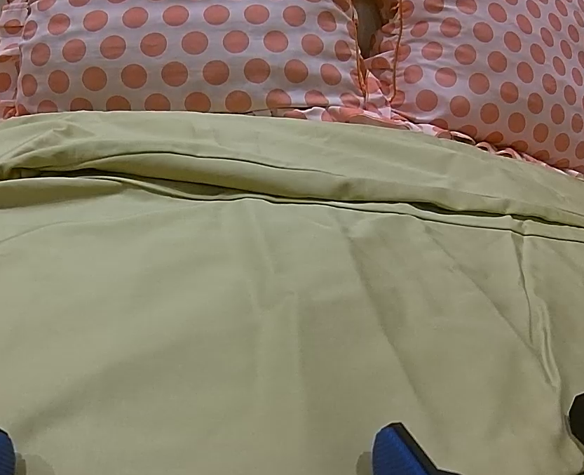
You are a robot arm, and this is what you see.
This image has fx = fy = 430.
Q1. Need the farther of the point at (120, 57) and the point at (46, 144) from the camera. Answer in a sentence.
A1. My answer is the point at (120, 57).

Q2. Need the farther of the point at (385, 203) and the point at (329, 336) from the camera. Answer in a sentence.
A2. My answer is the point at (385, 203).

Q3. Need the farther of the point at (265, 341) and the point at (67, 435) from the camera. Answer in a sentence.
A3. My answer is the point at (265, 341).

